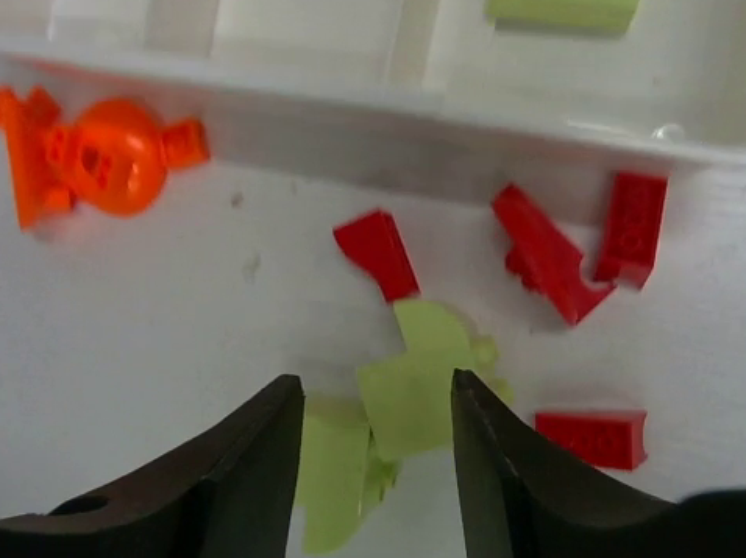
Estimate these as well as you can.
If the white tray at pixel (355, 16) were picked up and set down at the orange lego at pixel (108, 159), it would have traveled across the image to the left.
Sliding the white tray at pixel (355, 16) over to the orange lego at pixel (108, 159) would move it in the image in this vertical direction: down.
